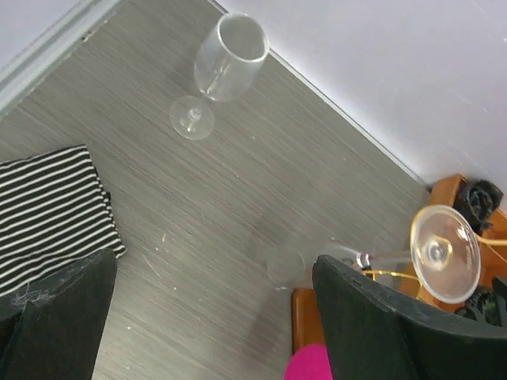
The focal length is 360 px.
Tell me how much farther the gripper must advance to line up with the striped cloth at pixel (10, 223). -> The striped cloth at pixel (10, 223): 16.1 centimeters.
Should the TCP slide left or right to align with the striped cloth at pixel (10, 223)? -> Left, judging by the image.
